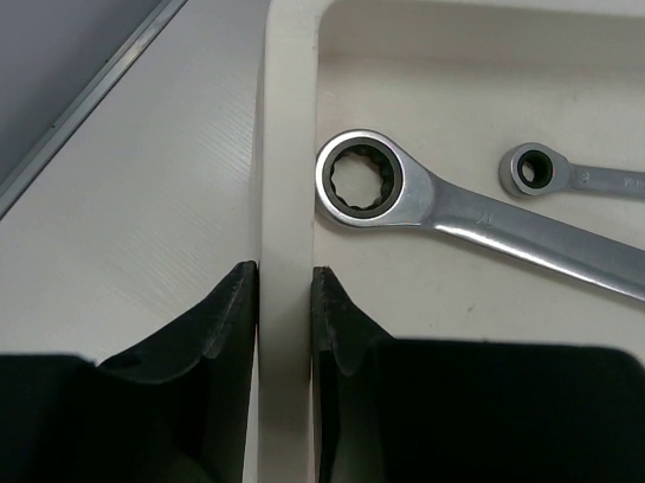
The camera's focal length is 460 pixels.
To crop this photo so the smaller wrench near (600, 178) stays in but the larger wrench near (494, 227) is cut off, which side should I trim from, left or right?

Left

Listing them left to right as the camera sees them, which should I name first, the smaller wrench near (600, 178) or the larger wrench near (494, 227)?

The larger wrench

